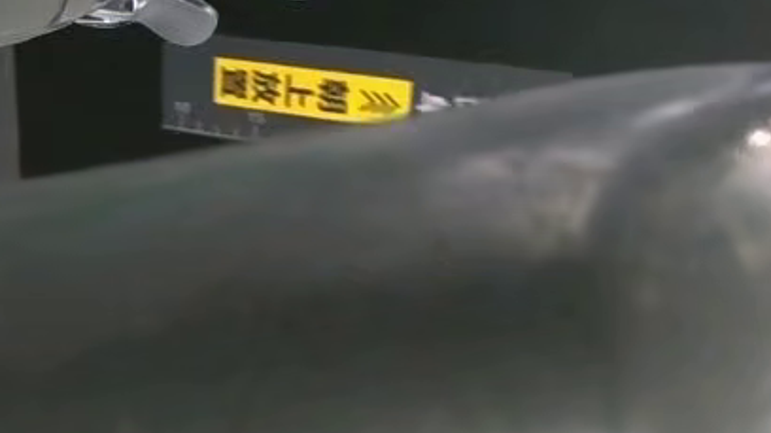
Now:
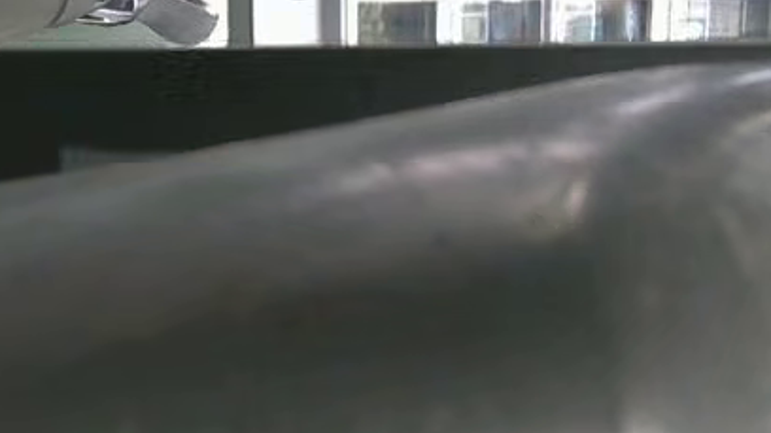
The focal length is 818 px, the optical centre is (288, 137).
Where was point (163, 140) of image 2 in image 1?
[269, 27]
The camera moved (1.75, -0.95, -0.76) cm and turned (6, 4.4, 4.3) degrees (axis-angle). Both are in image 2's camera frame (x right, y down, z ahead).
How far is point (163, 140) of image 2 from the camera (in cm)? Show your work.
In image 1: (269, 27)
Lens distortion: small
Without the rotation = (269, 27) rotated by (-6, -4.4, -4.3) degrees = (201, 117)
Shift in x = 201 - 163 = 38 px
Pixels from centre = 201 - 288 = -87 px
Depth = (focal length * move right - pixels from centre * move ahead) / shift = (818 * 1.75 - (-87) * (-0.76)) / 38 = (1431.5 - 66.12) / 38 = 1365.38 / 38 = 35.9 cm
